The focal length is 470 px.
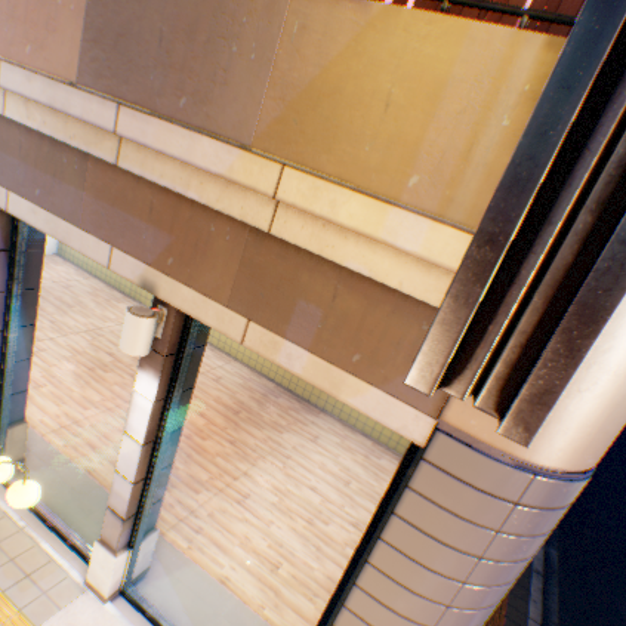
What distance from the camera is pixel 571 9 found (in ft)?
13.6

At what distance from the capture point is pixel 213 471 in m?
8.79

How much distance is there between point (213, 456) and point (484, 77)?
8.13 m

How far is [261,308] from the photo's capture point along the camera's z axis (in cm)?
406

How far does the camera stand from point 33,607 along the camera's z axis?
533cm

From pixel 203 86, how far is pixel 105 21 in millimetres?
1206

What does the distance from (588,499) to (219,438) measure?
417 inches

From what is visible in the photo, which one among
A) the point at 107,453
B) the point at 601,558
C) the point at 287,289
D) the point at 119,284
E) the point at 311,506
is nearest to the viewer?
the point at 287,289

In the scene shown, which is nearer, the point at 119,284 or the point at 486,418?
the point at 486,418

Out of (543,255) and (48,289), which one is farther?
(48,289)

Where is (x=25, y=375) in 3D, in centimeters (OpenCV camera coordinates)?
(-434, 95, 677)

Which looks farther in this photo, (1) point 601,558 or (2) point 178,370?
(1) point 601,558

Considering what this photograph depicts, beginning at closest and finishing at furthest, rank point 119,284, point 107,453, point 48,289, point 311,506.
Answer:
point 107,453 < point 311,506 < point 48,289 < point 119,284

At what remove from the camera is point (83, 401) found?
9330mm

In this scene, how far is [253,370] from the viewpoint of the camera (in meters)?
13.2

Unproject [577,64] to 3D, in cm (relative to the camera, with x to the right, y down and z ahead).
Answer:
(60, -57, 119)

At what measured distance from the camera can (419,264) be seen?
3.32 meters

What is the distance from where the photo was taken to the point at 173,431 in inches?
215

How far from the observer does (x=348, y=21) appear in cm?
323

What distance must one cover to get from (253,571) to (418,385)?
6.84 meters

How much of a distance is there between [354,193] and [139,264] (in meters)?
2.36

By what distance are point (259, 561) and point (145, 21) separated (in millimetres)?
7144

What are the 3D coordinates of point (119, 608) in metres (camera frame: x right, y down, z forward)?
(-2.52, 3.85, 5.71)
